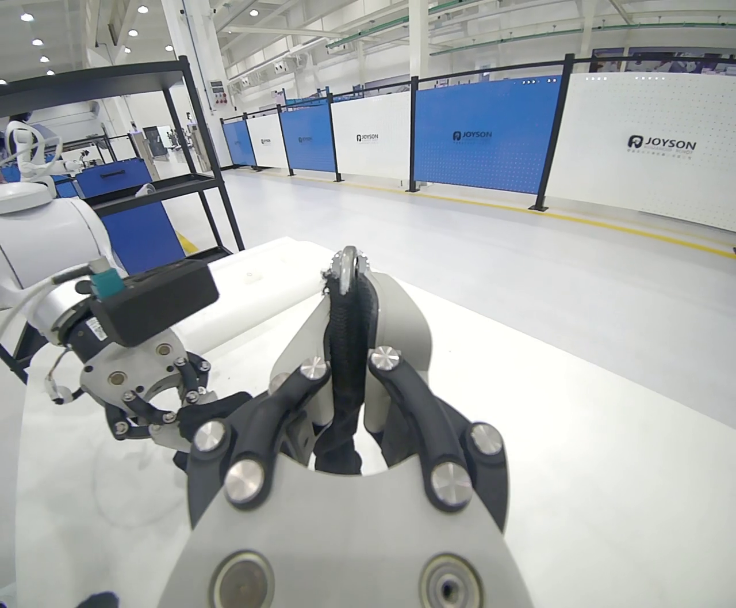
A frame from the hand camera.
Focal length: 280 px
Input: distance from camera to pixel (325, 141)? Answer in meters. Roughly is fine.
Output: About 3.9 m
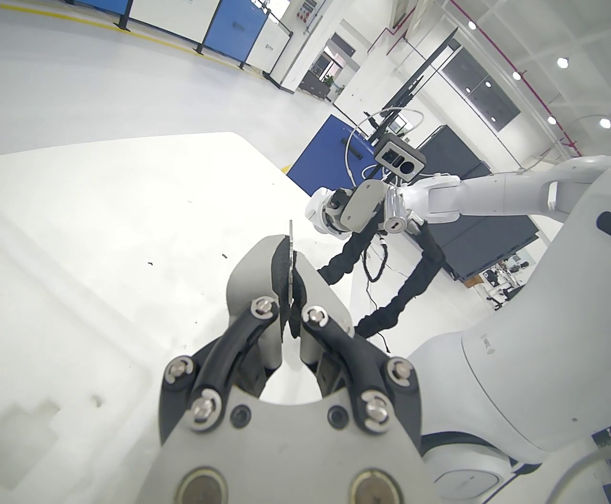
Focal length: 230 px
Input: distance from camera to pixel (443, 329)? Answer in meters. Roughly is fine.
Output: About 2.5 m
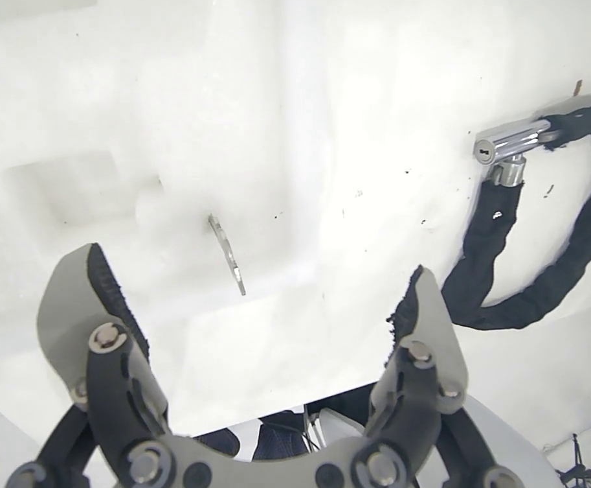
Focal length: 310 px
Input: distance from camera to pixel (26, 56)? Answer in meters. Roughly is fine.
Output: About 0.1 m
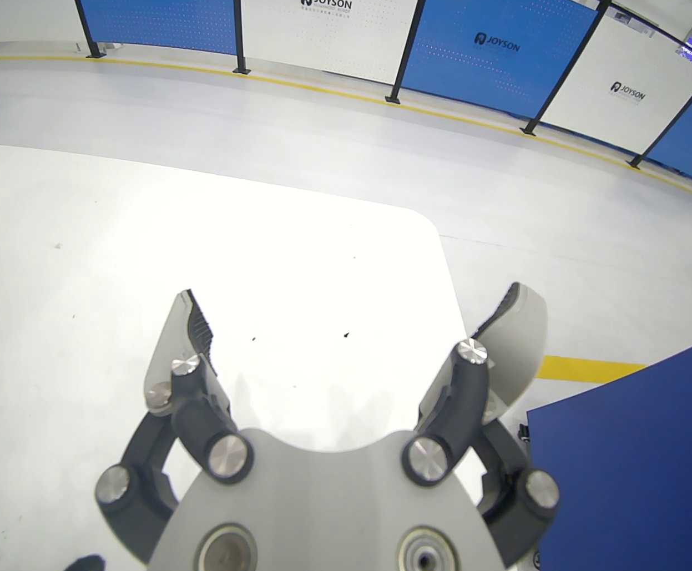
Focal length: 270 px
Input: distance from camera to pixel (264, 391)? Answer in meters. Roughly is fine.
Output: About 0.2 m
